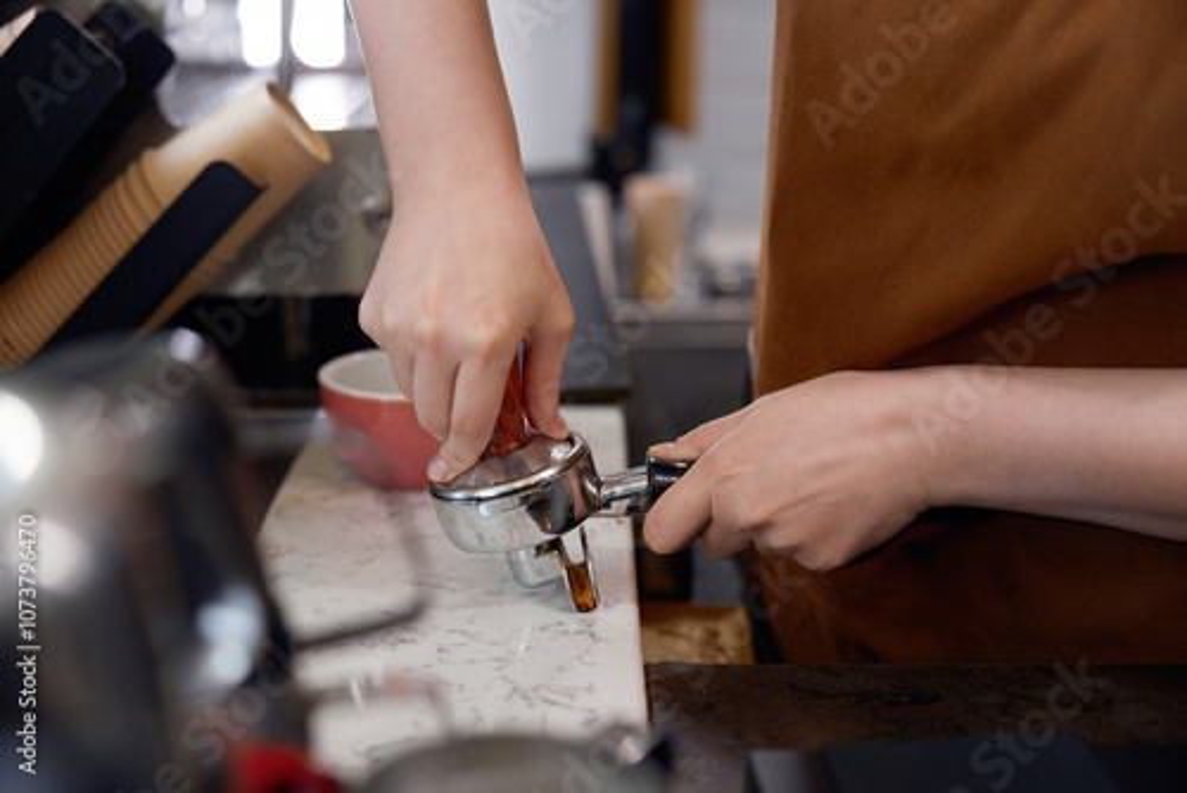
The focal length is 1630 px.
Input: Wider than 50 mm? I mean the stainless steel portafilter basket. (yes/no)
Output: Yes
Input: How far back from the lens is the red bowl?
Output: ~788 mm
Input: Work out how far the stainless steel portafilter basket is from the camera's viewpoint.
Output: ~668 mm
